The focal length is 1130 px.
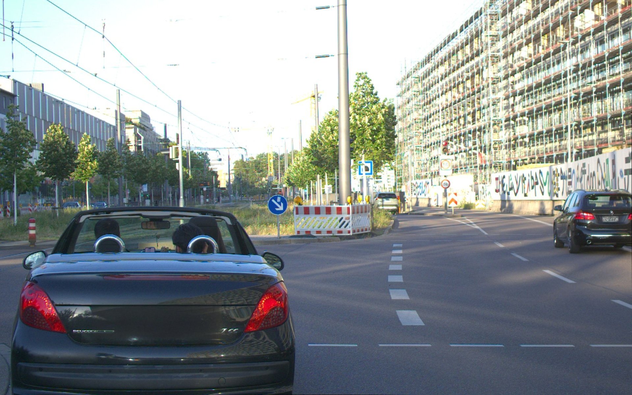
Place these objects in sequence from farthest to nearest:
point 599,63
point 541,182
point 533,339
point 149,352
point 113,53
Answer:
1. point 599,63
2. point 541,182
3. point 113,53
4. point 533,339
5. point 149,352

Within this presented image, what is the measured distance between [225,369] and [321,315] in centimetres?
801

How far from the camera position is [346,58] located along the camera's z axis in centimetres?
3675

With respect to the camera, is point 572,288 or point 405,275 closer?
point 572,288

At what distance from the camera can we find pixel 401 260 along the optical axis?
82.9 ft

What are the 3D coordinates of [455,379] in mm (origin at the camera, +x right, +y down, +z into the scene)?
(1164, 1521, 9297)

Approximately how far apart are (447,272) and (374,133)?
19.9 meters

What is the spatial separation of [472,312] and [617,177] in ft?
114

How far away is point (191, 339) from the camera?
621cm

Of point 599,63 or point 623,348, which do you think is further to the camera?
point 599,63

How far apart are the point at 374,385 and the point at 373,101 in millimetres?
32552

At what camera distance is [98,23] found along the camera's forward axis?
37.6 meters

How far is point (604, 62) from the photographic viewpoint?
250 ft

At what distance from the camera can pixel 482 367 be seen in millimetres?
9932

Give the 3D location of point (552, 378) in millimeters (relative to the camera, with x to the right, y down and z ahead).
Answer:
(1970, 1519, 9305)

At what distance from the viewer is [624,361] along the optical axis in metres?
10.4

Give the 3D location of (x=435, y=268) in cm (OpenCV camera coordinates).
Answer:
(247, 150, 2290)

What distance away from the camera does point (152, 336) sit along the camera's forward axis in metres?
6.01

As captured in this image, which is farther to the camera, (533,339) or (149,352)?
(533,339)

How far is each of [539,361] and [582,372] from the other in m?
0.72

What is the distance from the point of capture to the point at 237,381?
241 inches

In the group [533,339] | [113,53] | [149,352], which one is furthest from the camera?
[113,53]

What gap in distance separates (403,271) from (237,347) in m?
15.7
